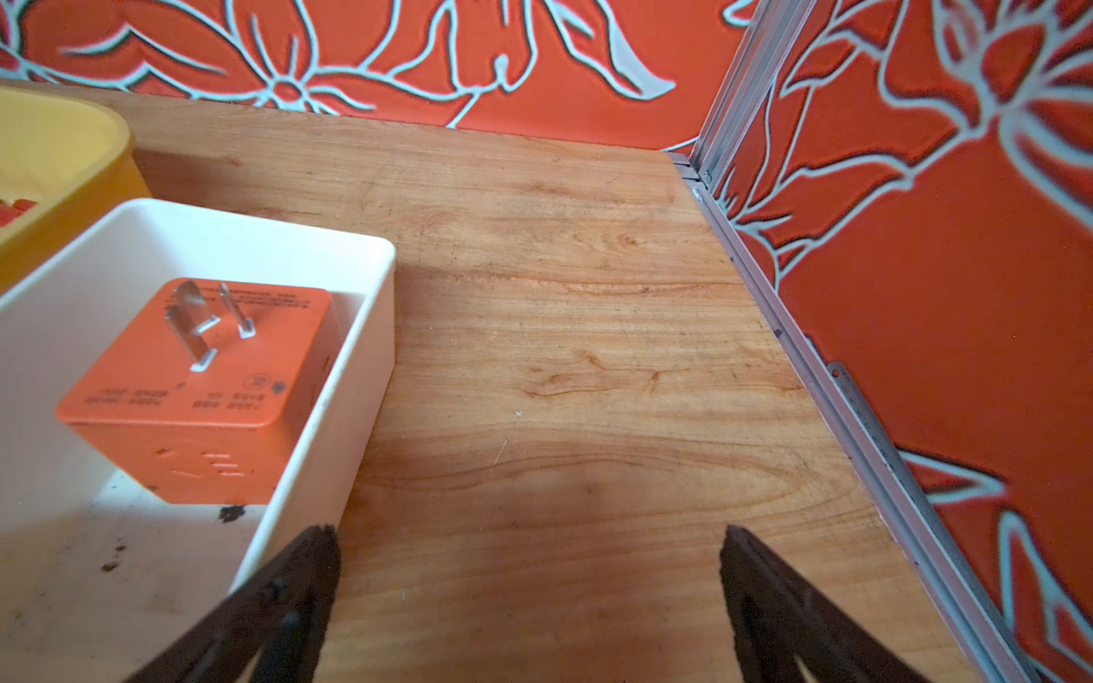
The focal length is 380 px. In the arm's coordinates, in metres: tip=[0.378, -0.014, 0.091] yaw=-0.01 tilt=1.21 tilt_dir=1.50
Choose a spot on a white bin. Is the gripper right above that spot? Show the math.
White bin: pixel (360, 330)
Going straight down, the gripper lands at: (508, 608)
Gap right in the image ≈ -0.063 m
Gap up in the image ≈ 0.064 m
Image right, in the arm's axes = (cos(yaw), sin(yaw)) = (cos(-0.01), sin(-0.01)) = (1.000, -0.010)
Image up, in the arm's axes = (-sin(yaw), cos(yaw)) = (0.010, 1.000)
Move = gap right × image right + gap up × image up = -0.063 × (1.000, -0.010) + 0.064 × (0.010, 1.000) = (-0.062, 0.065) m
Target = tip + move = (0.378, -0.014) + (-0.062, 0.065) = (0.316, 0.051) m
Length of the move = √((-0.062)² + 0.065²) = 0.090 m
Lined up (within 0.02 m)? 0.090 ≥ 0.02, so no
